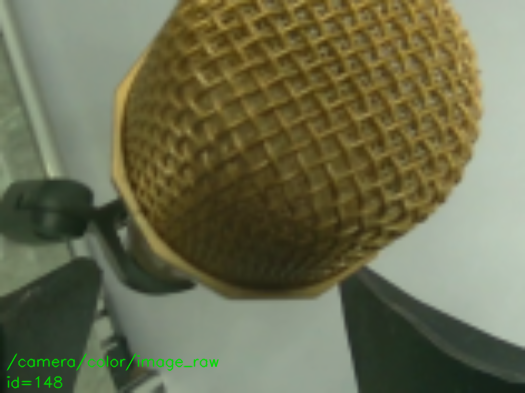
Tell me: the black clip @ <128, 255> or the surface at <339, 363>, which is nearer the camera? the black clip @ <128, 255>
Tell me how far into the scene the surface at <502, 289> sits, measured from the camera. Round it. 24 cm
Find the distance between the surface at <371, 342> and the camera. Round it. 11 cm
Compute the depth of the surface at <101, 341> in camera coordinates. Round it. 47 cm
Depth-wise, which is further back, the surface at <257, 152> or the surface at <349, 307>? the surface at <349, 307>
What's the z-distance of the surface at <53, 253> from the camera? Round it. 44 cm
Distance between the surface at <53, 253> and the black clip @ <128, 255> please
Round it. 32 cm
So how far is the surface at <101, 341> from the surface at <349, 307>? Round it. 40 cm
